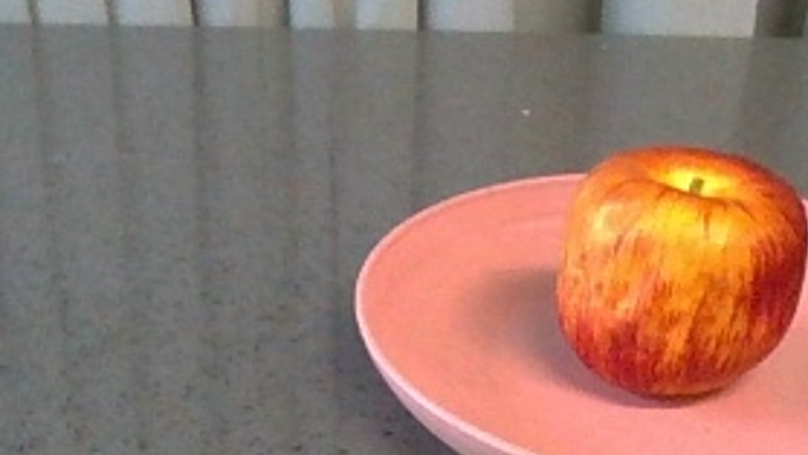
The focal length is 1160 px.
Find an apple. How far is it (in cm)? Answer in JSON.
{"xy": [682, 276], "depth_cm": 30.3}
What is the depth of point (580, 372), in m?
0.35
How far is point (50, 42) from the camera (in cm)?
69.3
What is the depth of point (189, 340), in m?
0.38
